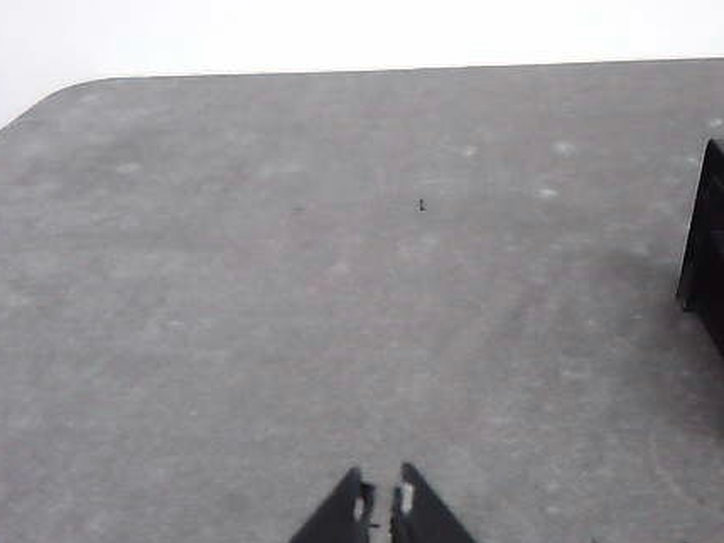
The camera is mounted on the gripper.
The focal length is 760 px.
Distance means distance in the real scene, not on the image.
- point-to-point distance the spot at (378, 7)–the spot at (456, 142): 20.4 cm
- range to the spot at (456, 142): 55.3 cm
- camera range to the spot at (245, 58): 72.6 cm
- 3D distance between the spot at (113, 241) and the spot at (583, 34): 45.0 cm
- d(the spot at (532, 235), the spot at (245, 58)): 40.2 cm
